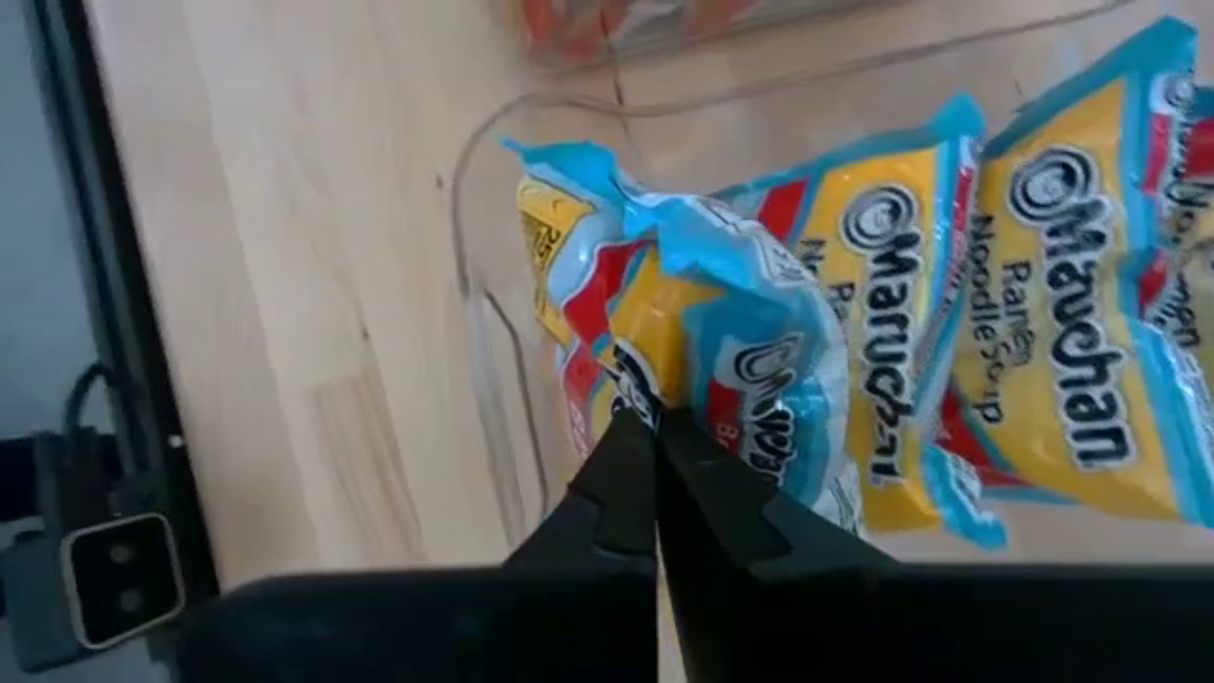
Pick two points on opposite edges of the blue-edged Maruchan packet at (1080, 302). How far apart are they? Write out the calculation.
Actual size ≈ 12.3 cm
Edge pixels: (1080, 74), (1080, 503)
Apparent size = 503 - 74 = 429 px
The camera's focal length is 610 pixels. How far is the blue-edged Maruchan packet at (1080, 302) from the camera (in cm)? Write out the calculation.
Depth = focal length × actual size / apparent size = 610 × 12.3 / 429 = 17.5 cm
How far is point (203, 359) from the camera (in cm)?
28.1
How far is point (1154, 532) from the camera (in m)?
0.246
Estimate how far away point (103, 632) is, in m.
0.223
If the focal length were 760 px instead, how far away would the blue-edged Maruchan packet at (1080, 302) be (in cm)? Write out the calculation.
Depth = focal length × actual size / apparent size = 760 × 12.3 / 429 = 21.8 cm
